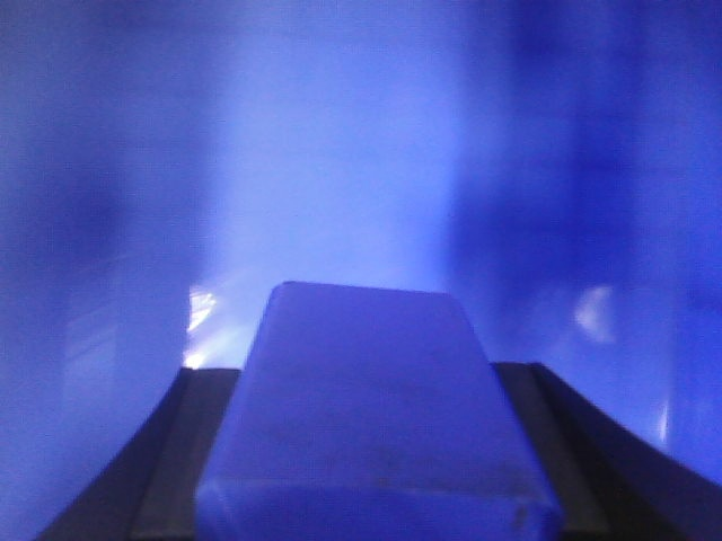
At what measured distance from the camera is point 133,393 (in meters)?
0.266

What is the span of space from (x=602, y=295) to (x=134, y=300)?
0.769ft

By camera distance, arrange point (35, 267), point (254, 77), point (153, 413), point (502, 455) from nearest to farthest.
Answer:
point (502, 455), point (153, 413), point (35, 267), point (254, 77)

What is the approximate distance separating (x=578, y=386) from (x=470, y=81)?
0.167 meters

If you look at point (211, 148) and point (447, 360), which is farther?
point (211, 148)

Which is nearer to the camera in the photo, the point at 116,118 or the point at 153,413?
the point at 153,413

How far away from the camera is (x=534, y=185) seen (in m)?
0.293

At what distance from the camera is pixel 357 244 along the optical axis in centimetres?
28.0

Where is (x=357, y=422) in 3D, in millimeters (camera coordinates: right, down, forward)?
(-1, 23, 75)

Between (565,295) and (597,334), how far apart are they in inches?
0.99

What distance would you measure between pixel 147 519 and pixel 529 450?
49 mm

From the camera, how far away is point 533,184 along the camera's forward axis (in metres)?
0.293

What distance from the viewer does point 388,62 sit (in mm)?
295

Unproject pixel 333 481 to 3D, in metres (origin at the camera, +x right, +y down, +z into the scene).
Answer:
(-0.003, 0.027, 0.065)

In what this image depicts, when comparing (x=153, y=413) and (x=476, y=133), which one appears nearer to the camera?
(x=153, y=413)

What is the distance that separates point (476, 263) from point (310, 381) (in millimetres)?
213

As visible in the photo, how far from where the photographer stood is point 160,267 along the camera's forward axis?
0.277 metres

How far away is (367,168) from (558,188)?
0.331 feet

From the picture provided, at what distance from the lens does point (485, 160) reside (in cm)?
29.3

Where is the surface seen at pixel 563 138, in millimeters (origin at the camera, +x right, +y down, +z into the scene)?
(107, -61, 297)

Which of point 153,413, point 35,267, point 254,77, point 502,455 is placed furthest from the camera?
point 254,77

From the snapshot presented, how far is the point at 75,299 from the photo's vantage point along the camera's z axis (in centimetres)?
26.8

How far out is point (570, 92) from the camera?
0.984 ft
